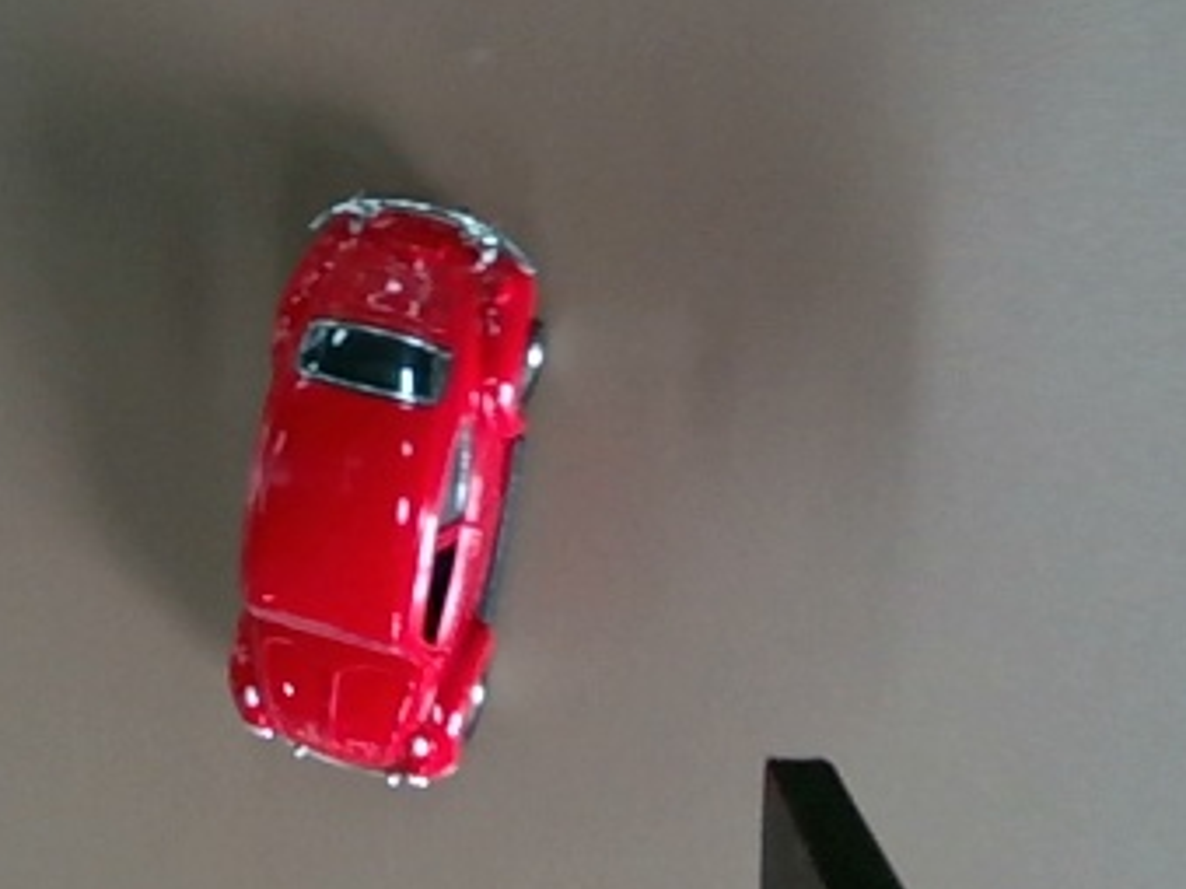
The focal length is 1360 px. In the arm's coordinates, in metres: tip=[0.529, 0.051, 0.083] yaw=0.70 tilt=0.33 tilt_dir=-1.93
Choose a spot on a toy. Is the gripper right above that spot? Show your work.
Toy: pixel (390, 491)
Where the gripper would land: (529, 508)
Error right in the picture ≈ -0.015 m
Error up in the picture ≈ 0.015 m
Picture right, in the arm's axes = (cos(yaw), sin(yaw)) = (cos(0.70), sin(0.70)) = (0.765, 0.644)
Picture up, in the arm's axes = (-sin(yaw), cos(yaw)) = (-0.644, 0.765)
Move = error right * picture right + error up * picture up = -0.015 * (0.765, 0.644) + 0.015 * (-0.644, 0.765) = (-0.021, 0.002) m
Goal = tip + move = (0.529, 0.051) + (-0.021, 0.002) = (0.508, 0.053) m
Distance to move = sqrt((-0.021)^2 + 0.002^2) = 0.021 m
Lined up (within 0.02 m)? 0.021 >= 0.02, so no
